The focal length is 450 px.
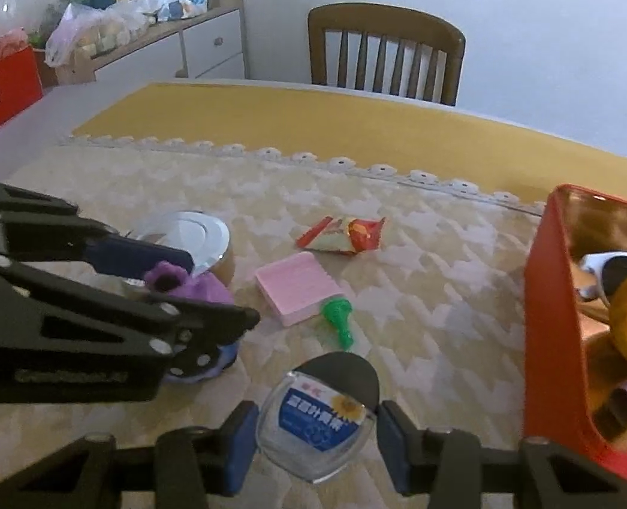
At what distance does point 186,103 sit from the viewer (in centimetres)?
51.9

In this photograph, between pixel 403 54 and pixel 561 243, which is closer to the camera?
pixel 561 243

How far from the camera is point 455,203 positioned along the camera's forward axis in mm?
332

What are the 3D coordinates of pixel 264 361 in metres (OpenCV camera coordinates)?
(-0.025, 0.055, 0.224)

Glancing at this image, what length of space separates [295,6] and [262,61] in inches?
7.81

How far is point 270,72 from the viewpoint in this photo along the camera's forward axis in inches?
48.67

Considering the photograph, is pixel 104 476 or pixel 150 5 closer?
pixel 104 476

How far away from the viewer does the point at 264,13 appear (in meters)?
1.122

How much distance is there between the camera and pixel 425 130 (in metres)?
0.431

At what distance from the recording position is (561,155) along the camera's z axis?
0.402 metres

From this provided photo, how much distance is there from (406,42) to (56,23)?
834 mm

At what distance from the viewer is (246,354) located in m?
0.228

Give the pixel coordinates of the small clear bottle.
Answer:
(314,422)

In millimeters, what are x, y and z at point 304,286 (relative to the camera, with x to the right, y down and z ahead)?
(-5, 18, 255)

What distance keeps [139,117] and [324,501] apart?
483mm

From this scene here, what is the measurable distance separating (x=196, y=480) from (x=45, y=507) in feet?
0.091

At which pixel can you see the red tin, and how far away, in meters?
(551,329), 0.185 meters

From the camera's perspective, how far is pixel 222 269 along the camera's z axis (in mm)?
260

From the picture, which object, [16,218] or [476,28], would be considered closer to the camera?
[16,218]
